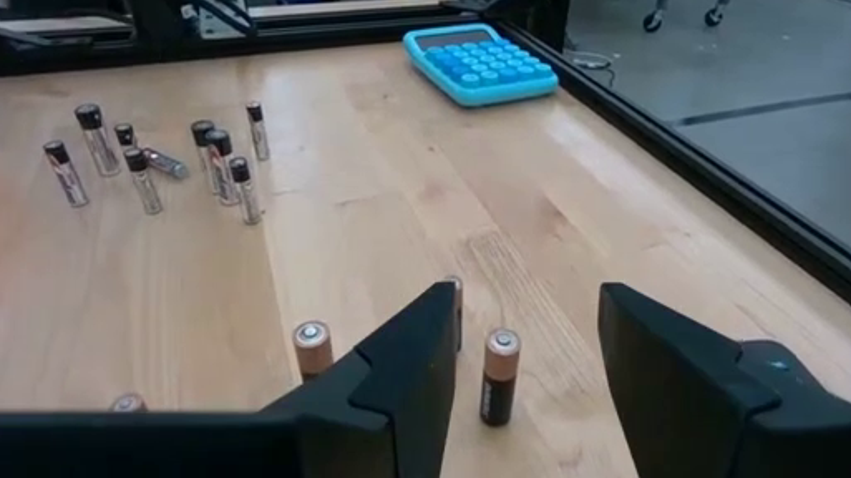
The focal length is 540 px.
Query: Would rotating the camera to the right push the silver-and-black cylindrical battery @ (55, 150) further from the centre of view?
Result: yes
Query: Numbering the items starting from the image's right edge, which gets number 1, the silver-and-black cylindrical battery @ (55, 150) or the small battery @ (314, 349)?
Result: the small battery
Query: A robot reported the silver-and-black cylindrical battery @ (55, 150) as the more distant object compared with the small battery @ (314, 349). Was that report accurate?
Result: yes
